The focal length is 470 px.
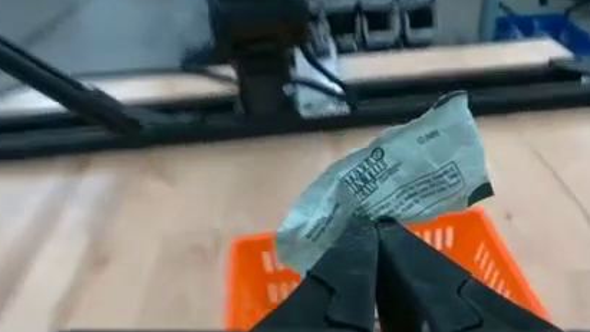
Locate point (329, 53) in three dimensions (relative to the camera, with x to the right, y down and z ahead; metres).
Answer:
(0.043, -0.135, 0.560)

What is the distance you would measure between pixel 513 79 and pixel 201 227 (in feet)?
1.177

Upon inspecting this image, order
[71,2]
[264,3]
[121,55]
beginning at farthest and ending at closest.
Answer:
[71,2], [121,55], [264,3]

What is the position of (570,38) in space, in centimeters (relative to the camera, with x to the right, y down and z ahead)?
(149.8, -69.4, 240.5)

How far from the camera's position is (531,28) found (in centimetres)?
247.1

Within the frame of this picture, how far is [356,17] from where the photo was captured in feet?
6.503

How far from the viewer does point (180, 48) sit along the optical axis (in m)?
2.726

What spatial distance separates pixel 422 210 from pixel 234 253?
0.544 feet

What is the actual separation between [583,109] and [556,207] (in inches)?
6.67

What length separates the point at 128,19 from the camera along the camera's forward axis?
3252 millimetres

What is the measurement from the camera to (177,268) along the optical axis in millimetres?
339

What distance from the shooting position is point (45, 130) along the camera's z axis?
0.499 m

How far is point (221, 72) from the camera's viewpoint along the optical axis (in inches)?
23.91

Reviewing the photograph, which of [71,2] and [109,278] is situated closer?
[109,278]

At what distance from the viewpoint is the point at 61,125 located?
1.641 feet

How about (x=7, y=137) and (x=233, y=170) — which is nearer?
(x=233, y=170)

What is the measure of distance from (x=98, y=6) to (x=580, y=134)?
12.437ft

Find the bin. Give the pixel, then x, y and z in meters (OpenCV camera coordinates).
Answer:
(474, 253), at (0.107, 0.052, 0.271)
